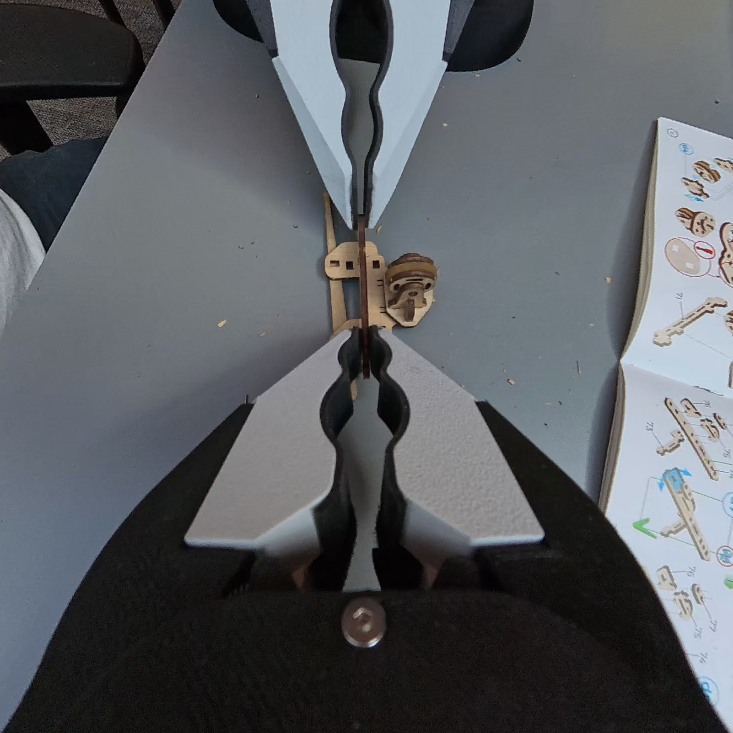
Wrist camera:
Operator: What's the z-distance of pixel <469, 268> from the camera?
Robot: 177mm
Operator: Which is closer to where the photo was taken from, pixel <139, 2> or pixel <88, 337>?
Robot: pixel <88, 337>
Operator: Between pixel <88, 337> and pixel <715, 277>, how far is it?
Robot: 285mm
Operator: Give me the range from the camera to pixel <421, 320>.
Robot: 170mm
